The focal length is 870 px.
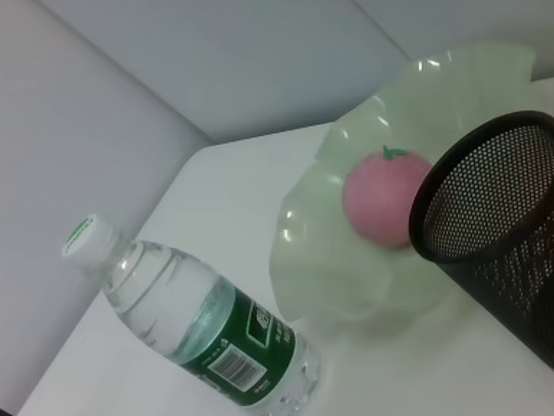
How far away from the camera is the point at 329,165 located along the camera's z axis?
2.063 feet

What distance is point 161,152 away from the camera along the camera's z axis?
1.01 metres

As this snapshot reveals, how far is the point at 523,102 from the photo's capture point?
523mm

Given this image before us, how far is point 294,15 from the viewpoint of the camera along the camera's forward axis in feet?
2.29

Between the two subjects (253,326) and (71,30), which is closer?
(253,326)

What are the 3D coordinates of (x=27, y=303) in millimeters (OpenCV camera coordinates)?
(-263, 101, 946)

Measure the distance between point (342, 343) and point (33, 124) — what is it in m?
0.52

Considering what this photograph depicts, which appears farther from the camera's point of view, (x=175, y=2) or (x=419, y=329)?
(x=175, y=2)

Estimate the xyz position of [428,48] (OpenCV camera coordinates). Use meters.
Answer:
(0.112, -0.119, 0.638)

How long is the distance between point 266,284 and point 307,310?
0.545ft

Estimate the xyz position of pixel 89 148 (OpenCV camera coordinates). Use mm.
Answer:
(-206, -66, 972)

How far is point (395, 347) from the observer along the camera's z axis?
522mm

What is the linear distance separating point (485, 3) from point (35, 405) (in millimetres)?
603

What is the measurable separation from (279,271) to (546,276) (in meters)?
0.24

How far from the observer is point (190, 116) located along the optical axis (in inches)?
39.23

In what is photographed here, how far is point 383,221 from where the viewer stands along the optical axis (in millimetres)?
548

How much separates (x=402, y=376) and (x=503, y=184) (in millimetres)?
145

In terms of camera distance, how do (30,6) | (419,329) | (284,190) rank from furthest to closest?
1. (30,6)
2. (284,190)
3. (419,329)

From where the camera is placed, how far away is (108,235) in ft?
1.64

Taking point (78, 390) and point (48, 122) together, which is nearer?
point (78, 390)

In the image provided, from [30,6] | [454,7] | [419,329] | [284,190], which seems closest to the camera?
[419,329]

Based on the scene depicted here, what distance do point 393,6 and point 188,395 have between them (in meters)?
0.33

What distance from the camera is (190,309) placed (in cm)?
51.4
